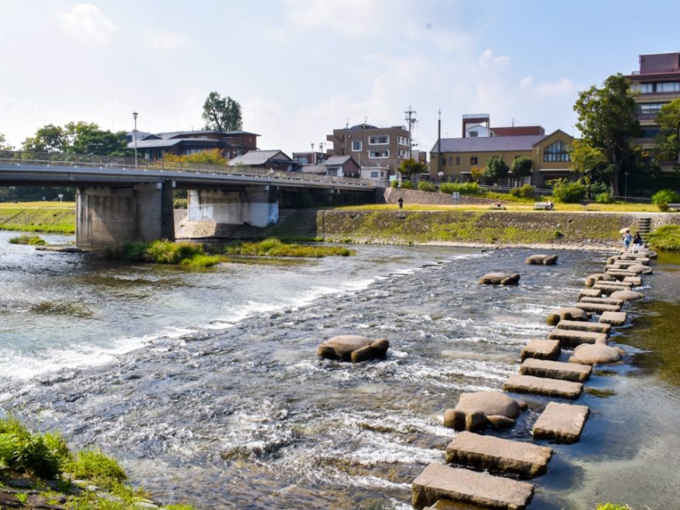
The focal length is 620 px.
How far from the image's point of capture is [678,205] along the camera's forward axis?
4852 cm

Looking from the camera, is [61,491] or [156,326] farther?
[156,326]

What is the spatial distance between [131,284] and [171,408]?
17.9 m

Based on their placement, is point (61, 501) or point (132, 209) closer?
point (61, 501)

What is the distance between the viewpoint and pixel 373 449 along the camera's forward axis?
964 centimetres

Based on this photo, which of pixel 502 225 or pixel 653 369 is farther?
pixel 502 225

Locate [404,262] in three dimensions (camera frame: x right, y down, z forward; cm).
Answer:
(388, 42, 3723)

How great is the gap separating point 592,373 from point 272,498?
8427 millimetres

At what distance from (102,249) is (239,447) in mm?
38189

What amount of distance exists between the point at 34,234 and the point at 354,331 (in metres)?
56.2

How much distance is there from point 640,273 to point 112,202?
36666mm

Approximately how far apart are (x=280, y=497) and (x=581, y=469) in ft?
14.2

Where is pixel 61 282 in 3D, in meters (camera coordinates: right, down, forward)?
(-13.04, 1.28, 28.87)

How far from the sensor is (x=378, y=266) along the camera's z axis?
115ft

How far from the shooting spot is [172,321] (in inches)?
776

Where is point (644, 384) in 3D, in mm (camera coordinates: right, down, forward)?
(6284, 2668, 12857)

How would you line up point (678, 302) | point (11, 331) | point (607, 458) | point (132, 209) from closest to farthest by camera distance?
point (607, 458) → point (11, 331) → point (678, 302) → point (132, 209)

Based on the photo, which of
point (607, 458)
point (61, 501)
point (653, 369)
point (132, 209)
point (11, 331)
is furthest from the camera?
point (132, 209)

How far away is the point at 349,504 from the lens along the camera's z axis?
26.2 feet

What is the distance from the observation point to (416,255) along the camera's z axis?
41.0m

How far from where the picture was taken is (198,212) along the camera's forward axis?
61575 mm

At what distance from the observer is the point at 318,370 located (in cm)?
1386

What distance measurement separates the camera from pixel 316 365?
14.3m
